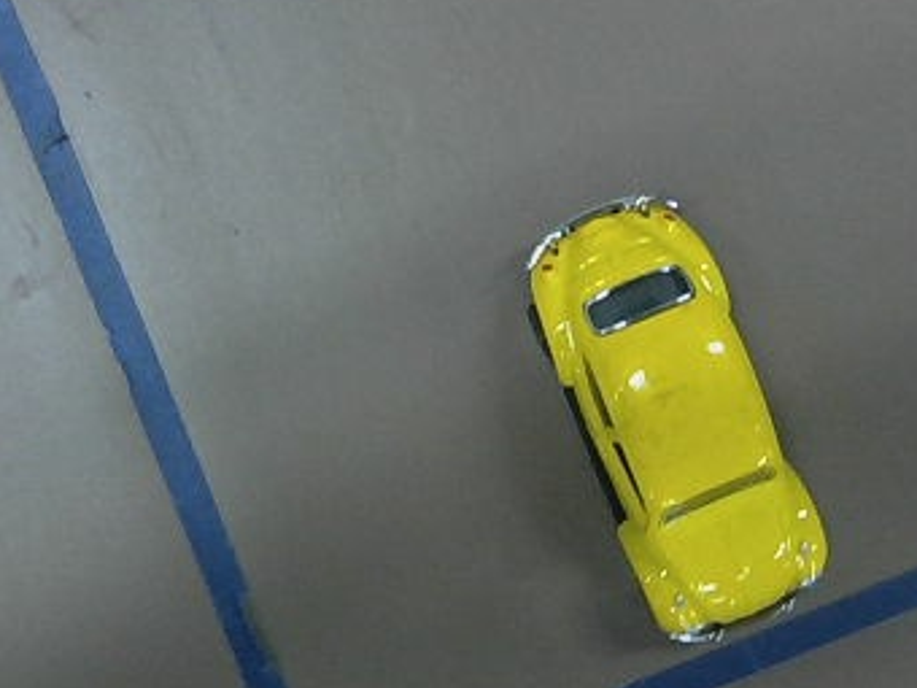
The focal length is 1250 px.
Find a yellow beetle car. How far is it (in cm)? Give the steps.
Position in the image: (721, 532)
Edge pixels: (591, 210), (754, 613)
Apparent span = √((754 − 591)² + (613 − 210)²) = 435 px
Actual span ≈ 10.6 cm
Depth = focal length × actual span ÷ apparent span = 1250 × 10.6 ÷ 435 = 30.5 cm
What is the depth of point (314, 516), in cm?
32.1
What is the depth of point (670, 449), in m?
0.293
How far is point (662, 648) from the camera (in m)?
0.327
